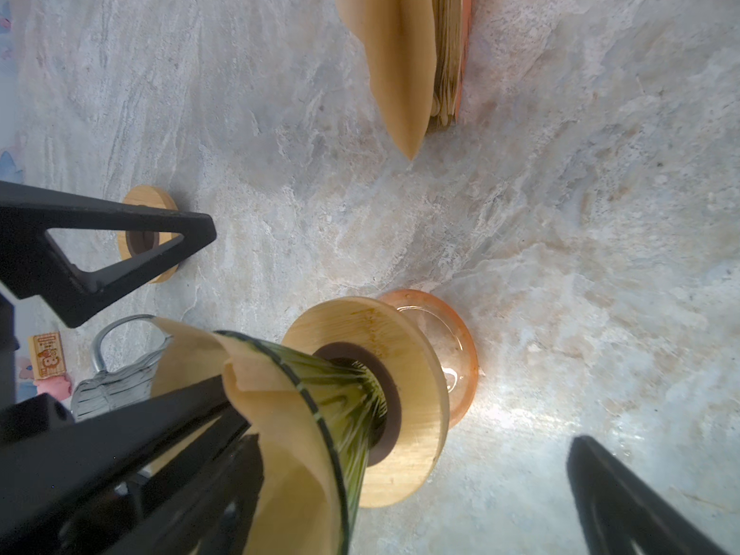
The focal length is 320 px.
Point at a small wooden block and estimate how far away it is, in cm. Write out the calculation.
Position in the image: (46, 351)
Endpoints: (43, 334), (50, 377)
Apparent size = sqrt((50 - 43)^2 + (377 - 334)^2) = 44 px
Real size ≈ 6.1 cm
Depth = focal length * real size / apparent size = 320 * 6.1 / 44 = 44.4 cm
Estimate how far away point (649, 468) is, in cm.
19.8
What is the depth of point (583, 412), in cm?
21.1
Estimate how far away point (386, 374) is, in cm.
15.2
